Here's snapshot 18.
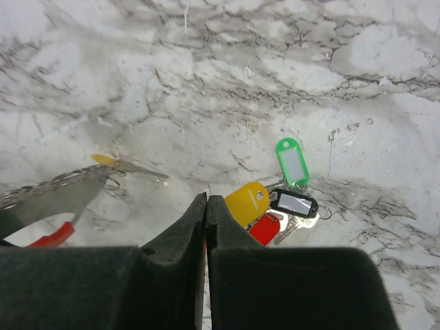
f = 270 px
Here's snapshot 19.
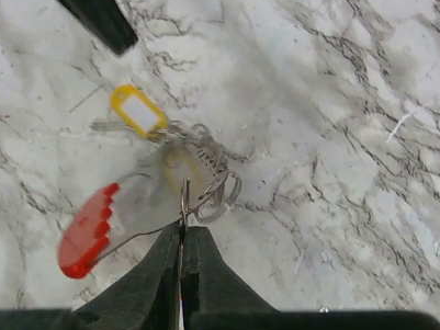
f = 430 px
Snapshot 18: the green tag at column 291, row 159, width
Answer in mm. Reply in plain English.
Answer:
The real width of the green tag at column 291, row 159 is roughly 23 millimeters.
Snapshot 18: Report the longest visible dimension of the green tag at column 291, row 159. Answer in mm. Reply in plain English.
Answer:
Tip to tip, the green tag at column 291, row 159 measures about 50 millimeters.
